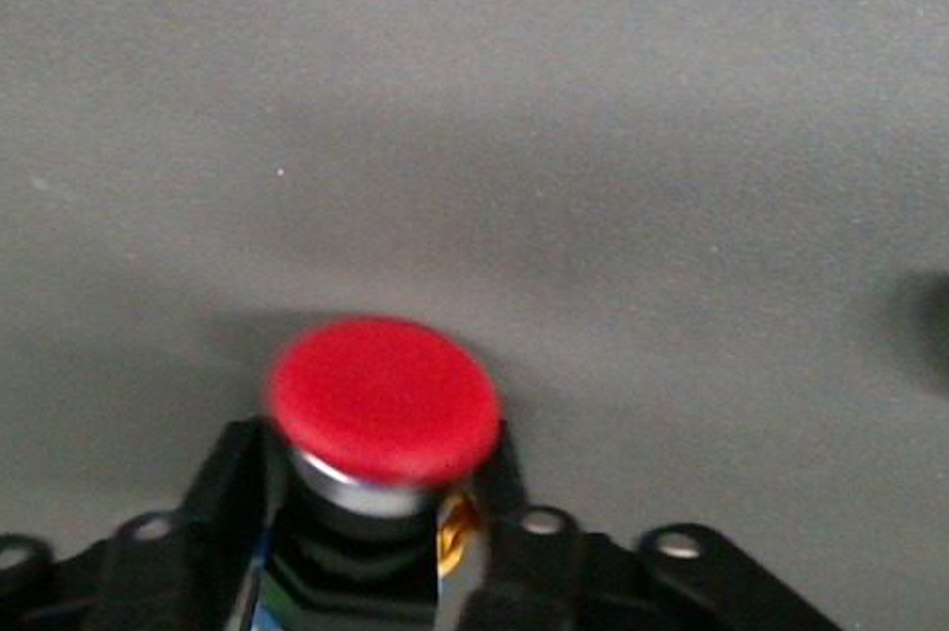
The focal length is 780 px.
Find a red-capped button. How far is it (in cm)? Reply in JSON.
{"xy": [378, 396], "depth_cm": 13.3}
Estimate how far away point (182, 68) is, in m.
0.133
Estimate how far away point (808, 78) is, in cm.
12.9
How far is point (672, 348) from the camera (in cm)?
14.8
